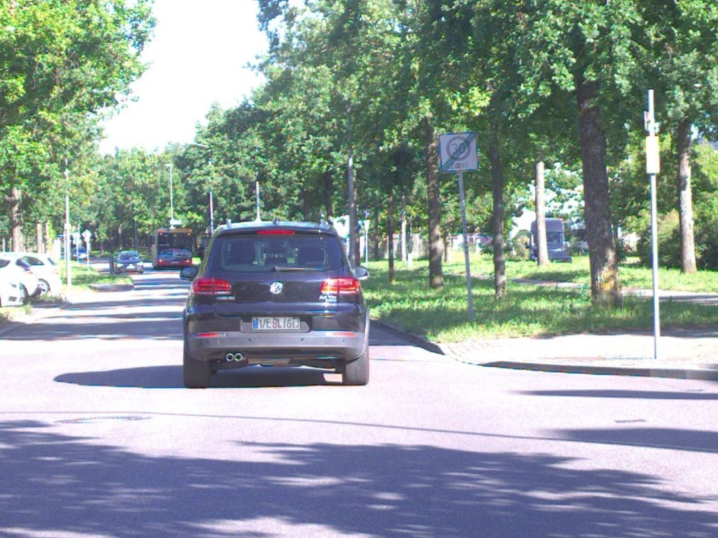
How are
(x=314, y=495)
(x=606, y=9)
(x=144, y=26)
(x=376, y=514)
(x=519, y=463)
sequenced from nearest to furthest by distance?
(x=376, y=514) → (x=314, y=495) → (x=519, y=463) → (x=606, y=9) → (x=144, y=26)

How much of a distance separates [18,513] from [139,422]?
575 cm

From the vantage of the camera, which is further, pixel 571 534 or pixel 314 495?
pixel 314 495

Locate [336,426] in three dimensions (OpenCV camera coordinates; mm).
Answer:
(-163, 1148, 16696)

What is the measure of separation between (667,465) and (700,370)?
10276mm

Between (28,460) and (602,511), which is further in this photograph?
(28,460)

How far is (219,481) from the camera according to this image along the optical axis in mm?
13221

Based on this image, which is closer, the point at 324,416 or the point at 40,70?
the point at 324,416

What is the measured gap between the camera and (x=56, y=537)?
36.0 feet

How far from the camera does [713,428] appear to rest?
635 inches

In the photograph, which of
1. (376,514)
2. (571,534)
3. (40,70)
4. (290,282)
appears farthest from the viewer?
(40,70)

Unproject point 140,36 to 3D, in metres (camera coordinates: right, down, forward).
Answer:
(-4.76, -5.05, 49.76)

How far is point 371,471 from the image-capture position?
1360 cm

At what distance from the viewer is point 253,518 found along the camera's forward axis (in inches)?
452

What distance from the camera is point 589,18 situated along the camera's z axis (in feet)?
97.9

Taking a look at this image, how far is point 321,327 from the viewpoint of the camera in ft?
69.9

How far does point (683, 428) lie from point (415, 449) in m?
2.35

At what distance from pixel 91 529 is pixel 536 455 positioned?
4042 millimetres

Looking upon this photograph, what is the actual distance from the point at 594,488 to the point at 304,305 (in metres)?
9.18

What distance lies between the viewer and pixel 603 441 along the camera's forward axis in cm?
1523

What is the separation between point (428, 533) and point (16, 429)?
7.17 m

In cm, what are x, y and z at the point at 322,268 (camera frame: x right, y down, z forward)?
(-34, -1, 2156)

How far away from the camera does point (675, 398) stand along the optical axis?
19.7 m
